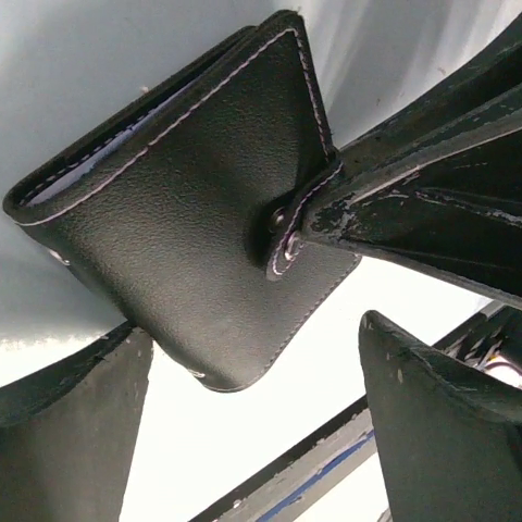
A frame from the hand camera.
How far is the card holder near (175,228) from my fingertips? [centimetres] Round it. Estimated at 5 centimetres.
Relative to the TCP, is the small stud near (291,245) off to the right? yes
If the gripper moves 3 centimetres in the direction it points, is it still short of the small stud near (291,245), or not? no
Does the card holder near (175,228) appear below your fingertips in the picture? No.
